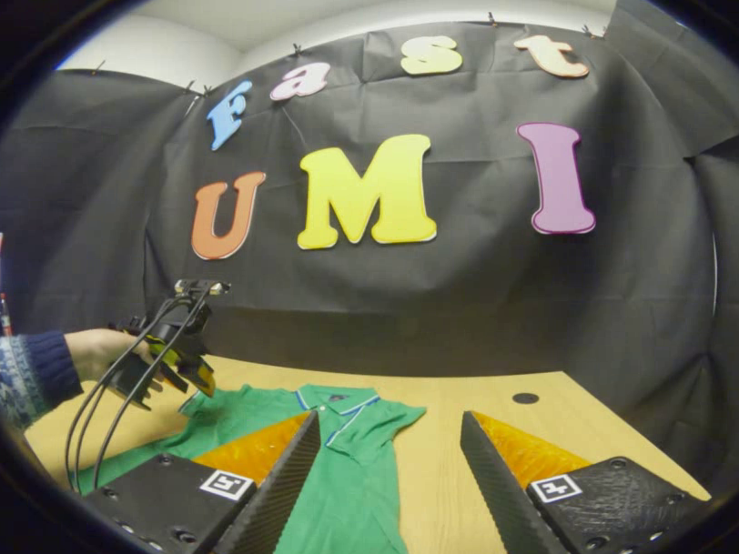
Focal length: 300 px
(1) For this image, determine the depth of pixel (187, 205).
[1] 1285 mm [2] 897 mm [3] 626 mm [4] 1839 mm
Solution: 2
(2) please estimate depth for the shirt at (348, 491)
[1] 530 mm [2] 2259 mm [3] 256 mm [4] 1094 mm
Solution: 3
(3) Does pixel (252, 292) fall at a range of less than 500 mm from the camera?
[1] Yes [2] No
Solution: 2
(4) Can you tell how far pixel (577, 152) is from the camera?
[1] 937 mm [2] 491 mm
Solution: 2
